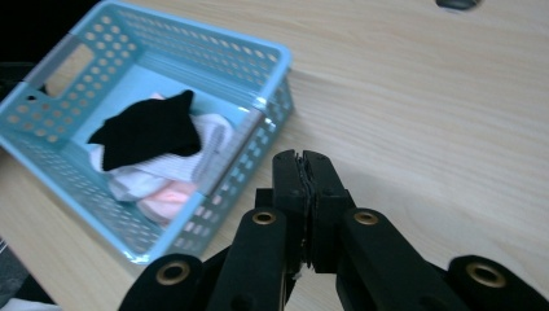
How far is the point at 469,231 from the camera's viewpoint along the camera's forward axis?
22.7cm

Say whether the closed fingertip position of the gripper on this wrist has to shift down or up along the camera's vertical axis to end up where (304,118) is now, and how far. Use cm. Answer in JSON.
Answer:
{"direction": "up", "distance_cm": 4.6}

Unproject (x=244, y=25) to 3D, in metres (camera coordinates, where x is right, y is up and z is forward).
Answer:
(-0.042, 0.182, 0.395)

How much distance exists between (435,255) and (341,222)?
0.201m

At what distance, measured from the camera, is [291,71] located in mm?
339

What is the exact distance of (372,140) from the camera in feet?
0.915

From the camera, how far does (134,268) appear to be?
284mm

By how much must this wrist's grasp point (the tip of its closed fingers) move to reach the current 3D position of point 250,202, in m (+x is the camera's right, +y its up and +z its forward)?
(-0.032, -0.041, 0.170)

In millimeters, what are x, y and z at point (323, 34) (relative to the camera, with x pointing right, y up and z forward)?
(61, 151, 351)

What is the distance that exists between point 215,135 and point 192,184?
56mm

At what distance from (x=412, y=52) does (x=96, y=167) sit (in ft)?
1.212

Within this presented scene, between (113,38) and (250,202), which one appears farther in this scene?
(113,38)

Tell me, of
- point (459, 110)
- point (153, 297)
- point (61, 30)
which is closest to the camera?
point (153, 297)

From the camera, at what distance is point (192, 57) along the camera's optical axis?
14.00 inches

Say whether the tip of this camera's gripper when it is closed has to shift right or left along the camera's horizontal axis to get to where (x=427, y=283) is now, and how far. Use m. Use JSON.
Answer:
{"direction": "right", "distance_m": 0.019}

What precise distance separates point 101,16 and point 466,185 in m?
0.452

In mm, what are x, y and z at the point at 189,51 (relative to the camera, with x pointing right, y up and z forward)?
(-104, 128, 345)

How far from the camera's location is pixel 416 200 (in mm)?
247

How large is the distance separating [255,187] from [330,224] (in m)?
0.214

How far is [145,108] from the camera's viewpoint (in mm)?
316

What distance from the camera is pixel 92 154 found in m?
0.318

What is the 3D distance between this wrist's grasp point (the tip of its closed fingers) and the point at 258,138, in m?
0.159

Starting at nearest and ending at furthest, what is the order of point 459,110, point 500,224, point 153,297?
point 153,297
point 500,224
point 459,110

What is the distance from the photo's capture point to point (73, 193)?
0.247 m

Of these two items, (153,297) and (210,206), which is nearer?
(153,297)

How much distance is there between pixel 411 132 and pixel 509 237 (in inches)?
4.49
